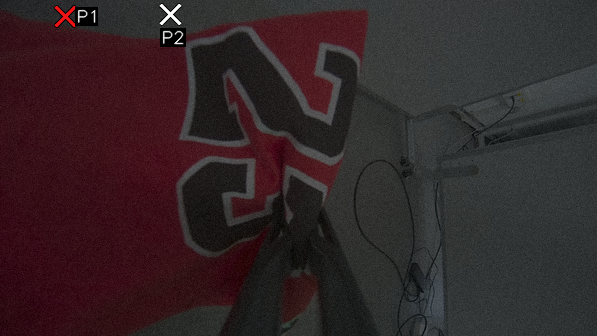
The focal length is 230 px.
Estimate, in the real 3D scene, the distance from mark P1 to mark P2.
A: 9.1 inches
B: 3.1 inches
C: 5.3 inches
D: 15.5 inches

B

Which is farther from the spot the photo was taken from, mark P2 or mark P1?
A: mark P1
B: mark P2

B

